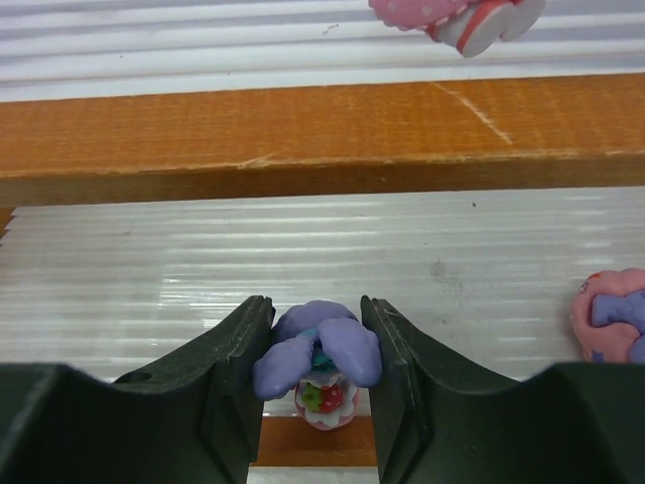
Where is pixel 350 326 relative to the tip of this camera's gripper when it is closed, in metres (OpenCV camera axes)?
(0.012, 0.006, -0.035)

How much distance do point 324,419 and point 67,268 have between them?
0.181 metres

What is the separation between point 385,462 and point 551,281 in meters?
0.169

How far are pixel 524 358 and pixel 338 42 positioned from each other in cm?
17.9

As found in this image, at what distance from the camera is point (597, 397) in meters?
0.031

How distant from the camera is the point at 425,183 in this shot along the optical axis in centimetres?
6.6

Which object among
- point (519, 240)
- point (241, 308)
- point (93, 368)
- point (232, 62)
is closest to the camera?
point (232, 62)

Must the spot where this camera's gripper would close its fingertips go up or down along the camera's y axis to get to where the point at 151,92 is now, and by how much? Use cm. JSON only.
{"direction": "up", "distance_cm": 5.0}

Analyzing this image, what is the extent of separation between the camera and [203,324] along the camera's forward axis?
215 mm

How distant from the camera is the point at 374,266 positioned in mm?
226

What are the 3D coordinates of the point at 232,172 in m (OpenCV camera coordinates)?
(-0.014, -0.011, 0.064)

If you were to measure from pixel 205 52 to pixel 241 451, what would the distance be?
9.0 centimetres

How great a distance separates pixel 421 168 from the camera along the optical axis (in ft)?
0.208

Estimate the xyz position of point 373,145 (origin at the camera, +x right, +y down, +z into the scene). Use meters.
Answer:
(0.009, -0.015, 0.064)

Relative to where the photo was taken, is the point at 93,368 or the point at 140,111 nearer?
the point at 140,111

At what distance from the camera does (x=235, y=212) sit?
0.248 metres

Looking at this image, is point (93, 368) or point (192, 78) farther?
point (93, 368)

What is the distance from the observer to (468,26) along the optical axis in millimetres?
74

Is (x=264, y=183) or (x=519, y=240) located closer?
(x=264, y=183)

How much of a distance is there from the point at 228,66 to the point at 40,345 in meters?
0.206

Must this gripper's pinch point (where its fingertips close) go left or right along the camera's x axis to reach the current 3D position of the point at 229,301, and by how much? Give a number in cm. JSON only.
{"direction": "left", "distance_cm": 4.8}

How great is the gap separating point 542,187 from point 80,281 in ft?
0.804

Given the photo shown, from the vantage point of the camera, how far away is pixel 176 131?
0.067 metres

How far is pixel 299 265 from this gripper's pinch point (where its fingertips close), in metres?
0.080

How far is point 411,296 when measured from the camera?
216mm

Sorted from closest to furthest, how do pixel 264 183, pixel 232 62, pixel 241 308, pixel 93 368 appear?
1. pixel 264 183
2. pixel 232 62
3. pixel 241 308
4. pixel 93 368

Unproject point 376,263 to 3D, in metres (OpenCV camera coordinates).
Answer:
(0.032, 0.013, 0.227)
